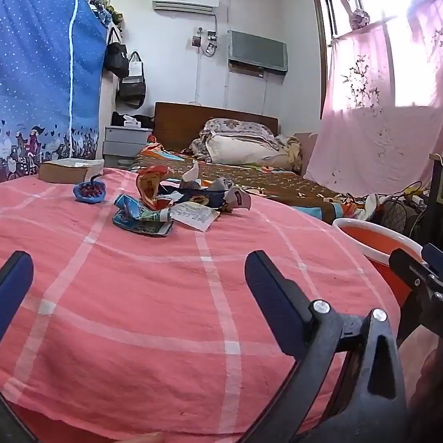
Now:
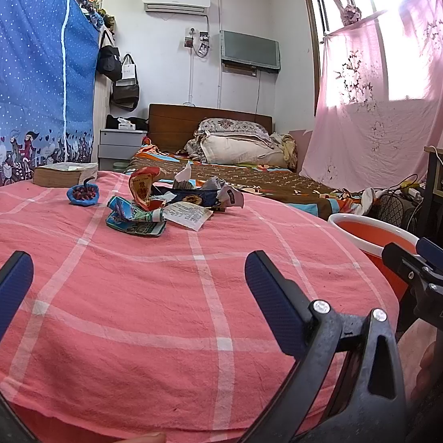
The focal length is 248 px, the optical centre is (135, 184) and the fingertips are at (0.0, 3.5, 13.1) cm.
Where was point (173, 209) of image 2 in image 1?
[180, 209]
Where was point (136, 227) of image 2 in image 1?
[142, 227]
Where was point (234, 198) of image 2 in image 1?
[242, 200]
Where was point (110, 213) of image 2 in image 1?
[116, 211]
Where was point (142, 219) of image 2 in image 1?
[149, 218]
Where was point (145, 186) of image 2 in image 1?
[152, 185]
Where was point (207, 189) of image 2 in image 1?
[214, 190]
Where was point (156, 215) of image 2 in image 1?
[164, 215]
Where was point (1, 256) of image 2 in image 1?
[5, 253]
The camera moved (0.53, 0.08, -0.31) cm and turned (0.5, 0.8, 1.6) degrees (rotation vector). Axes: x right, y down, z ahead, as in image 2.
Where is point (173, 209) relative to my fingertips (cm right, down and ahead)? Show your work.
Same point in image 1: (180, 209)
Lens distortion: small
Without the rotation = (180, 209) rotated by (-0.5, -0.8, -1.6) degrees = (177, 210)
Parallax in x = 177 − 173 = 4 px, too small to triangulate
Depth by eye ≈ 30.0 cm
Right of the camera = (x − centre x) × depth ÷ focal length = (173 − 135) × 30.0 ÷ 248 = 4.6 cm
Down from the camera = (y − centre y) × depth ÷ focal length = (209 − 184) × 30.0 ÷ 248 = 3.0 cm
From the fingertips = (right, down, depth) − fingertips = (4.6, 3.0, 30.0) − (0.0, 3.5, 13.1) = (4.6, -0.5, 16.9) cm
Is that point where the fingertips would close? no
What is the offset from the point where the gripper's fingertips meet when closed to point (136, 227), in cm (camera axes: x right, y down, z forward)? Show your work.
Same point in image 1: (142, 227)
Lens distortion: small
Without the rotation = (142, 227) rotated by (-0.5, -0.8, -1.6) degrees = (140, 229)
Parallax in x = 140 − 136 = 4 px, too small to triangulate
Depth by eye ≈ 26.3 cm
Right of the camera = (x − centre x) × depth ÷ focal length = (136 − 135) × 26.3 ÷ 248 = 0.1 cm
Down from the camera = (y − centre y) × depth ÷ focal length = (227 − 184) × 26.3 ÷ 248 = 4.6 cm
From the fingertips = (right, down, depth) − fingertips = (0.1, 4.6, 26.3) − (0.0, 3.5, 13.1) = (0.1, 1.1, 13.2) cm
Is that point where the fingertips would close? no
